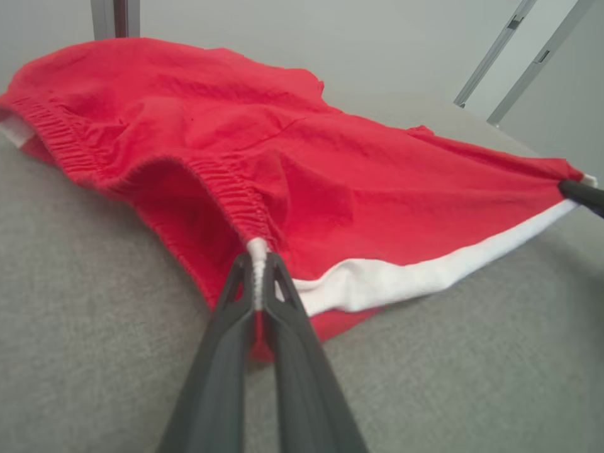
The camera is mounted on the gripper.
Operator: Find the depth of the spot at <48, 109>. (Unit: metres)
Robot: I'd estimate 0.152 m.
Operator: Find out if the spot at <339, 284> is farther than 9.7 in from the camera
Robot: nope
